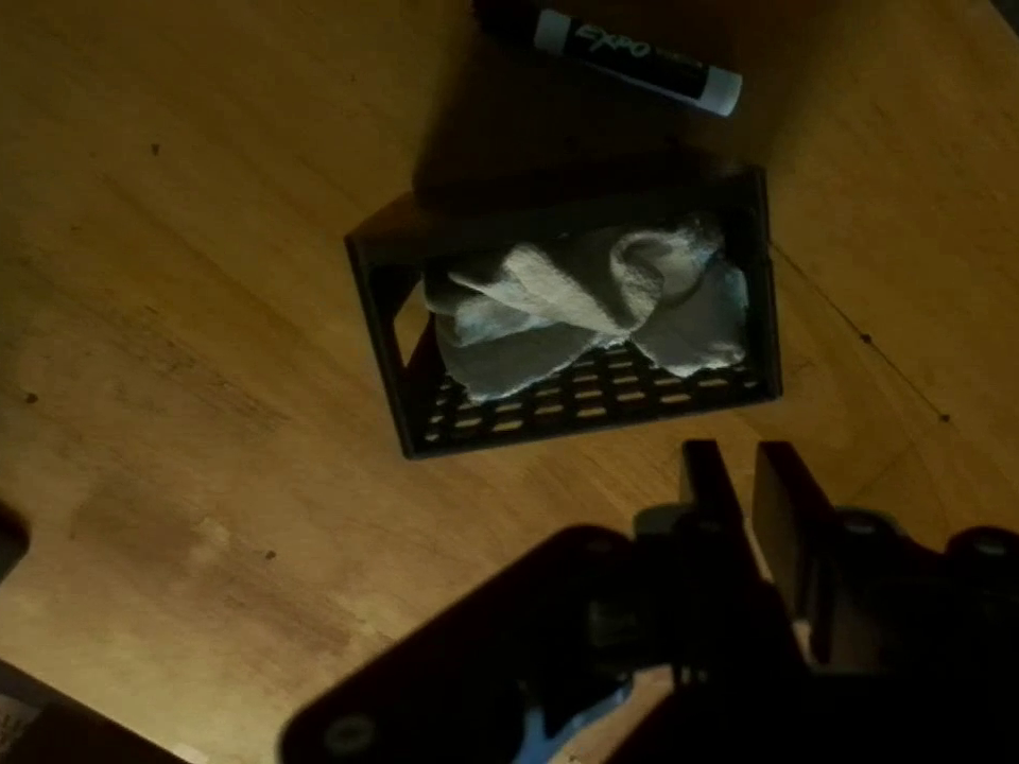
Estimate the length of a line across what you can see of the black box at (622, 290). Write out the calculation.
True size ≈ 13.4 cm
Edges: (370, 332), (770, 267)
Apparent size = √((770 − 370)² + (332 − 267)²) = 405 px
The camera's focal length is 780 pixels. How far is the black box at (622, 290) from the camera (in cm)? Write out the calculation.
Distance = focal length × true size ÷ apparent size = 780 × 13.4 ÷ 405 = 25.8 cm
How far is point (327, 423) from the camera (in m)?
0.404
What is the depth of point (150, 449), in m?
0.401
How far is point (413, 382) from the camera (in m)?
0.295
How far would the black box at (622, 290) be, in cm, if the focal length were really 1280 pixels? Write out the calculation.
Distance = focal length × true size ÷ apparent size = 1280 × 13.4 ÷ 405 = 42.4 cm
